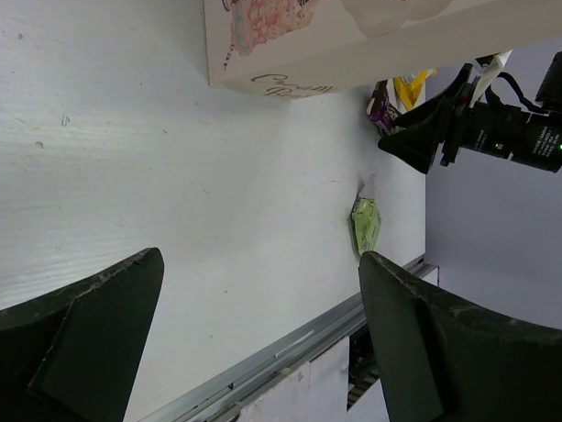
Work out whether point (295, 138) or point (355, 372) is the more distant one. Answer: point (355, 372)
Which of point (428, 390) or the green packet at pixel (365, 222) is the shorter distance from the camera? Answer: point (428, 390)
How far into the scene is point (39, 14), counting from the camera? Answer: 19.1 centimetres
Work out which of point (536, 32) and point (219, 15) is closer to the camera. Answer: point (536, 32)
